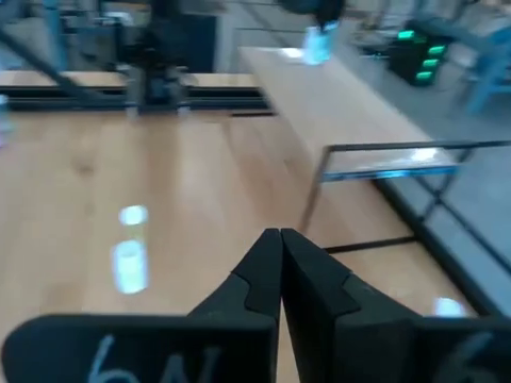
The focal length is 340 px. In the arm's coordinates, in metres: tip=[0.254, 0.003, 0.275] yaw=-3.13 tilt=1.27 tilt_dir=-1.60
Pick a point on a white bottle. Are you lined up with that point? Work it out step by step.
White bottle: at (129, 253)
Where the gripper would land, going straight down: below the picture
Gap right in the picture ≈ -0.112 m
Gap up in the picture ≈ 0.174 m
Picture right, in the arm's axes = (cos(yaw), sin(yaw)) = (cos(-3.13), sin(-3.13)) = (-1.000, -0.012)
Picture up, in the arm's axes = (-sin(yaw), cos(yaw)) = (0.012, -1.000)
Move = gap right · picture right + gap up · picture up = -0.112 · (-1.000, -0.012) + 0.174 · (0.012, -1.000) = (0.114, -0.173) m
New position = tip + move = (0.254, 0.003) + (0.114, -0.173) = (0.368, -0.170) m
Distance to move = √(0.114² + (-0.173)²) = 0.207 m
Lined up (within 0.02 m)? 0.207 ≥ 0.02, so no
